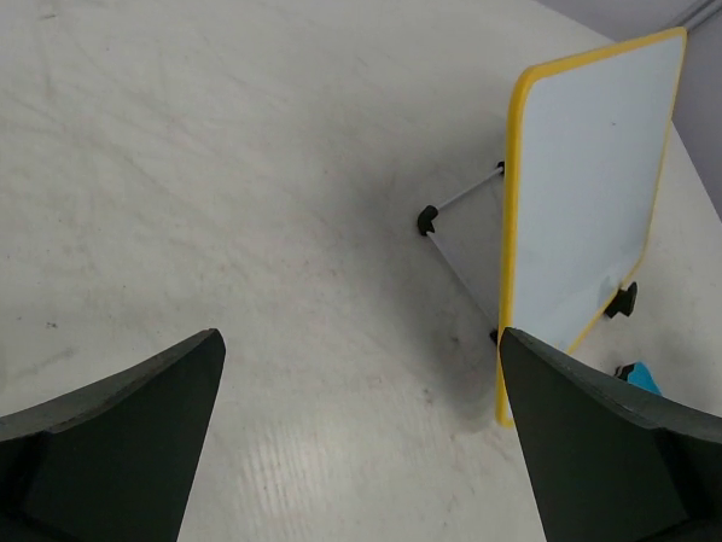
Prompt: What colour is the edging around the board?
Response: Yellow

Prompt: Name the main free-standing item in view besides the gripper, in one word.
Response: Whiteboard

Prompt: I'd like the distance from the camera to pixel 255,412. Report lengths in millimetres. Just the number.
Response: 243

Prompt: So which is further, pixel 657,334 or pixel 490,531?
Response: pixel 657,334

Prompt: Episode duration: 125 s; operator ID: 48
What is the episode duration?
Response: The episode duration is 125 s.

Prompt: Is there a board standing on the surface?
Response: Yes, a board is standing on the surface.

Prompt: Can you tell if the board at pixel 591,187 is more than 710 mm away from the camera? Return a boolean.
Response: False

